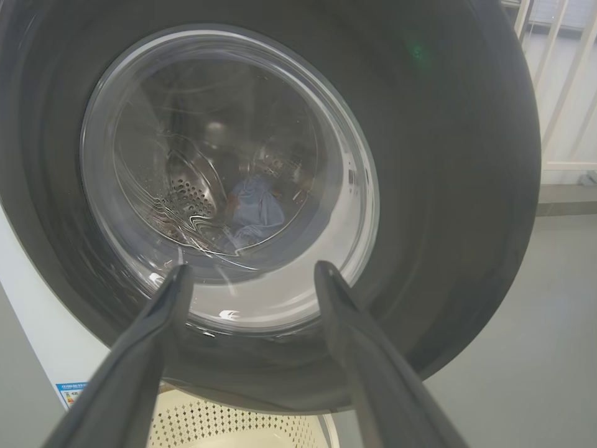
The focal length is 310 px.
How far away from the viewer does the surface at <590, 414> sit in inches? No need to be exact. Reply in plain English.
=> The distance between the lens and the surface at <590, 414> is 24 in.
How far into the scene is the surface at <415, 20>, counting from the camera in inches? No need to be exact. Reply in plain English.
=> Measured from the camera, the surface at <415, 20> is 7 in away.
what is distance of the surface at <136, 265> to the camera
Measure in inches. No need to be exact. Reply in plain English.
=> Seen from the camera, the surface at <136, 265> lies at a depth of 14 in.
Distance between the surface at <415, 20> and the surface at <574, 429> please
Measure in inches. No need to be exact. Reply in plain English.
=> Measured point to point, the surface at <415, 20> and the surface at <574, 429> are 31 in apart.
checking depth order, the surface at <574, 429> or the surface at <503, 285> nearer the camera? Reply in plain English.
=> Comparing the surface at <574, 429> and the surface at <503, 285>, the smaller distance from the camera belongs to the surface at <503, 285>.
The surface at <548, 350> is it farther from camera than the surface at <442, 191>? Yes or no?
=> Yes.
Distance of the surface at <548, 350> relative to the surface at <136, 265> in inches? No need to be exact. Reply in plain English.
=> Straight-line distance, the surface at <136, 265> to the surface at <548, 350>: 36 in.
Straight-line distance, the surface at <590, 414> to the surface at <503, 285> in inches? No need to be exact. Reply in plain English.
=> From the surface at <590, 414> to the surface at <503, 285> it is 26 in.
